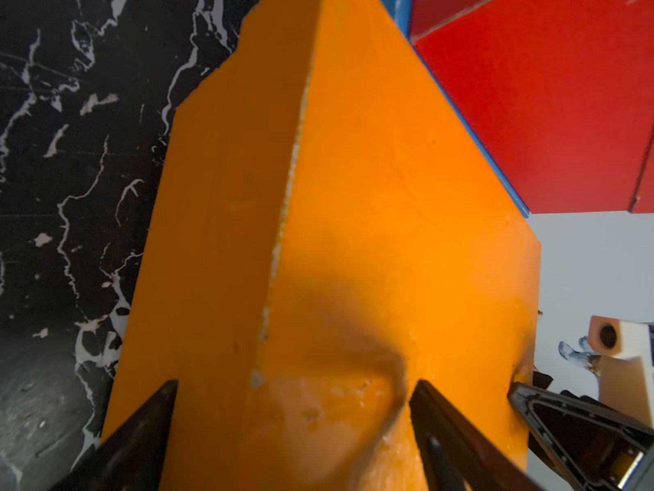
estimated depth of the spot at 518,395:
22.4 centimetres
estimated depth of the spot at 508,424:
22.2 centimetres
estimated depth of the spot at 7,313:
11.1 centimetres
